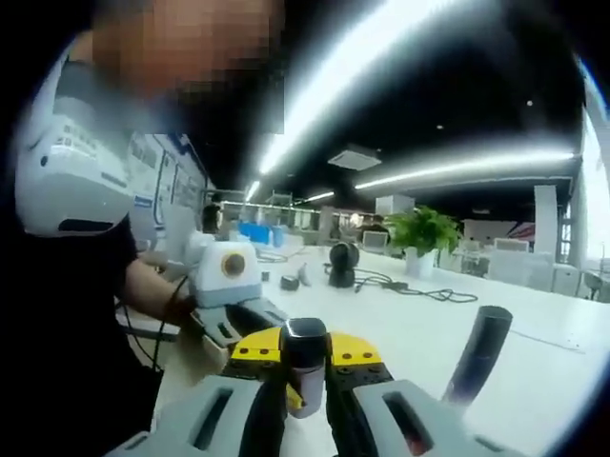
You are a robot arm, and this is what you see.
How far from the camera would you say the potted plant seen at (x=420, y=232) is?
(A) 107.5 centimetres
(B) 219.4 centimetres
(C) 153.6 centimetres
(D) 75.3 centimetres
D
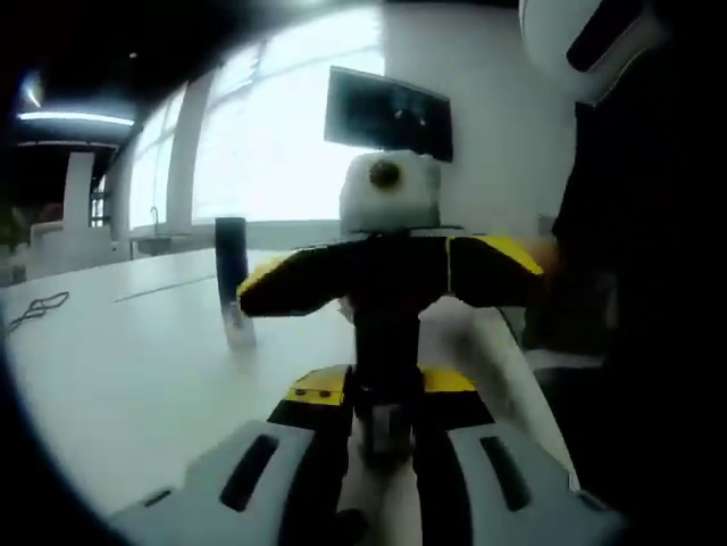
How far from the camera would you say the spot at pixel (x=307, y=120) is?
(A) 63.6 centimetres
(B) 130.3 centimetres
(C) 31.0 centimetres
B
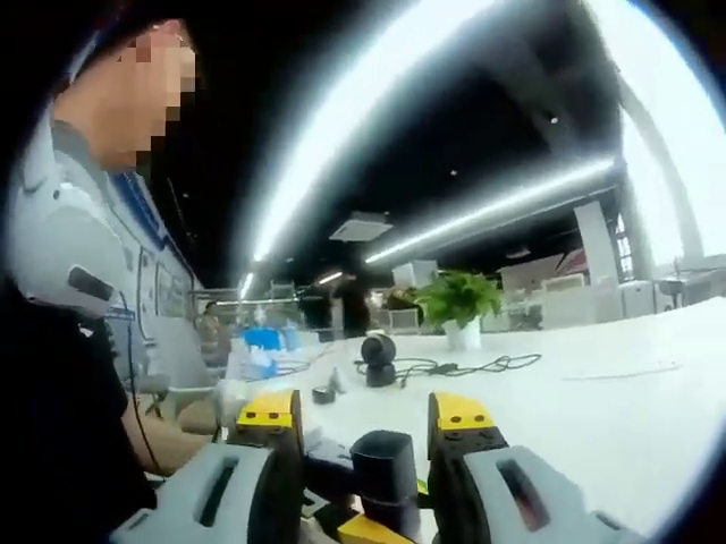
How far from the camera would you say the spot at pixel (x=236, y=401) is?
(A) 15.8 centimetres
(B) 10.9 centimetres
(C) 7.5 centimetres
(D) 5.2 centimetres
A
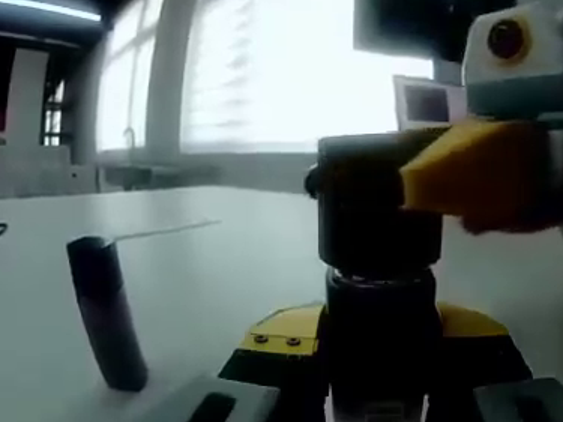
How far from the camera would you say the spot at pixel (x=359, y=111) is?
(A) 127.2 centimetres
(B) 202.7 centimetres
A
